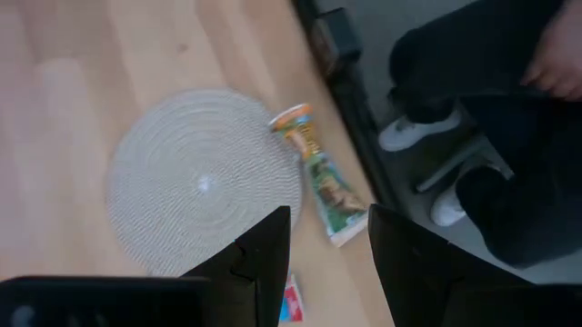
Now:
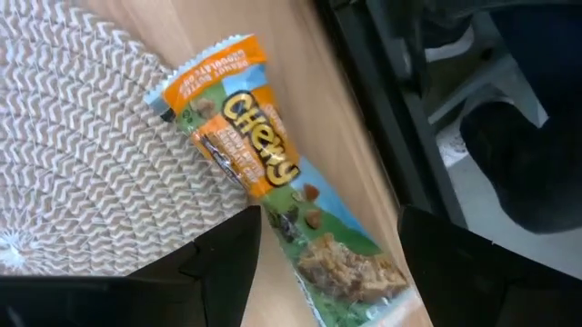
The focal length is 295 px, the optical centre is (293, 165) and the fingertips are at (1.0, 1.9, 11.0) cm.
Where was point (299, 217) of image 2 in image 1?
[319, 167]
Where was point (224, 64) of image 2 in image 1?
[296, 113]
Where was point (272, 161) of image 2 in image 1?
[312, 145]
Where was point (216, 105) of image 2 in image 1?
[295, 126]
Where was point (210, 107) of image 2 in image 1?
[293, 127]
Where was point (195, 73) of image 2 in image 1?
[288, 115]
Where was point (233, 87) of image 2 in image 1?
[301, 120]
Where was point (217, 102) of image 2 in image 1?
[296, 125]
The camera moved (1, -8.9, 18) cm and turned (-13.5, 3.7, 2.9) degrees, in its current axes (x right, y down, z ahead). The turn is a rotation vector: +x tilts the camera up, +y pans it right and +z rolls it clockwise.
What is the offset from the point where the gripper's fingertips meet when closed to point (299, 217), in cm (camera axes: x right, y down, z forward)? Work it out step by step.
Match in image 1: (319, 167)
Lens distortion: small
Corrected for the turn = (319, 167) rotated by (13.5, -3.7, -2.9) degrees = (299, 96)
Disparity in y = 96 - 217 = -121 px
Pixels from centre = 96 - 165 = -69 px
Depth = (focal length · move down - pixels from centre · move ahead) / disparity = (295 · (-8.9) - (-69) · 18) / (-121) = (-2625.5 - (-1242)) / (-121) = -1383.5 / (-121) = 11.4 cm
Right of the camera = (x - centre x) · depth / focal length = (299 - 293) · 11.4 / 295 = 0.2 cm
Down from the camera = (y - centre y) · depth / focal length = (217 - 165) · 11.4 / 295 = 2.0 cm
From the fingertips = (right, down, depth) - fingertips = (0.2, 2.0, 11.4) - (1.0, 1.9, 11.0) = (-0.8, 0.1, 0.4) cm
Between the fingers? yes
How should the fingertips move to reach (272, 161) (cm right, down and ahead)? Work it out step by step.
Match in image 1: (312, 145)
Lens distortion: small
Corrected for the turn = (312, 145) rotated by (13.5, -3.7, -2.9) degrees = (290, 72)
Disparity in y = 72 - 161 = -89 px
Pixels from centre = 72 - 165 = -93 px
Depth = (focal length · move down - pixels from centre · move ahead) / disparity = (295 · (-8.9) - (-93) · 18) / (-89) = (-2625.5 - (-1674)) / (-89) = -951.5 / (-89) = 10.7 cm
Right of the camera = (x - centre x) · depth / focal length = (272 - 293) · 10.7 / 295 = -0.8 cm
Down from the camera = (y - centre y) · depth / focal length = (161 - 165) · 10.7 / 295 = -0.1 cm
From the fingertips = (right, down, depth) - fingertips = (-0.8, -0.1, 10.7) - (1.0, 1.9, 11.0) = (-1.8, -2.0, -0.3) cm
Between the fingers? no
